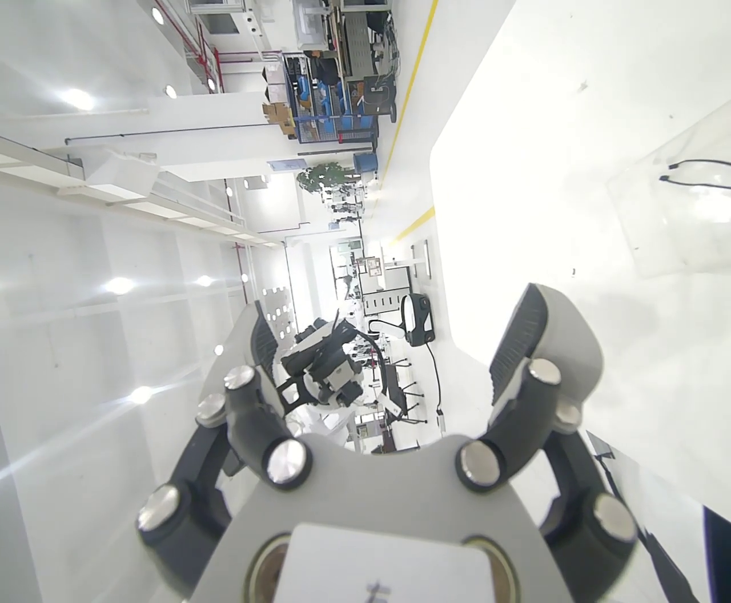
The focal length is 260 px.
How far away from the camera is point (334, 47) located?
11.285 feet

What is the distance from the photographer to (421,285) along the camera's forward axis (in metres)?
3.585

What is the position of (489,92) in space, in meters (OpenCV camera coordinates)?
(0.174, -0.324, 0.435)

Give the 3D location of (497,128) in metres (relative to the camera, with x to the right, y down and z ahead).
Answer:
(0.184, -0.255, 0.423)

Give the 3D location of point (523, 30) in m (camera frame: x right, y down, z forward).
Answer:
(0.182, -0.335, 0.340)

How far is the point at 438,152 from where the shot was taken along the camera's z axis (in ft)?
2.251

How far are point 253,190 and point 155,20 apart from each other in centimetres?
326.2

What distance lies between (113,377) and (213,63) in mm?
6438

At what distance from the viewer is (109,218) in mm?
4229

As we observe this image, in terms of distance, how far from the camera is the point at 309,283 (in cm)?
703.5

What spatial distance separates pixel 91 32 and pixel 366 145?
170.50 inches

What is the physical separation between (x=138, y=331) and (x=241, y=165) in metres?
3.320

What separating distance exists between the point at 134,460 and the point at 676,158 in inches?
231.58

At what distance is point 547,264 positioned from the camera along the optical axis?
0.359 meters

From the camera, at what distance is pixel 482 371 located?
7.052 feet

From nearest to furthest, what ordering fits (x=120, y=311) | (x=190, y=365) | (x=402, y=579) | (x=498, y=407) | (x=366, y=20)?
(x=402, y=579), (x=498, y=407), (x=366, y=20), (x=120, y=311), (x=190, y=365)

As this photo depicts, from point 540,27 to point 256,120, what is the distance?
5579 mm

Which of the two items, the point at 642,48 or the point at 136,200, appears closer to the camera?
the point at 642,48

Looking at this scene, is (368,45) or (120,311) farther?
(120,311)

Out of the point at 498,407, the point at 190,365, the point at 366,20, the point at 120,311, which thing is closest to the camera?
the point at 498,407

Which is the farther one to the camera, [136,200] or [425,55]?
[136,200]

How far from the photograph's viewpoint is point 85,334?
353.9 cm

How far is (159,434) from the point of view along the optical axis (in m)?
4.082
